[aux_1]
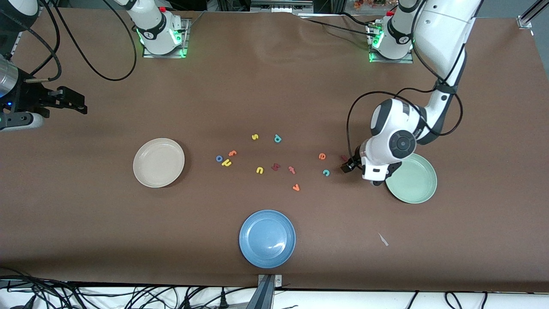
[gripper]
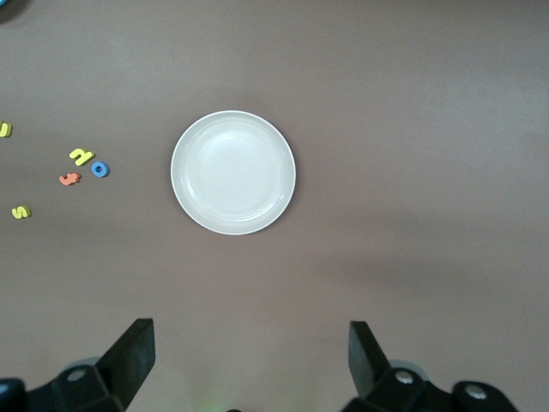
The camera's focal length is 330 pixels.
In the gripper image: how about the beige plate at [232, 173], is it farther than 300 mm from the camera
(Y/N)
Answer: Y
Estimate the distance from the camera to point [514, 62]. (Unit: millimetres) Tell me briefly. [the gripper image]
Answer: Close to 504 mm.
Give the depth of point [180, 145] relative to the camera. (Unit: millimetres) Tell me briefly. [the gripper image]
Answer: Depth: 521 mm.
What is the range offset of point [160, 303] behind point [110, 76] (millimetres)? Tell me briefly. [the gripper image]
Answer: About 88 mm further away.
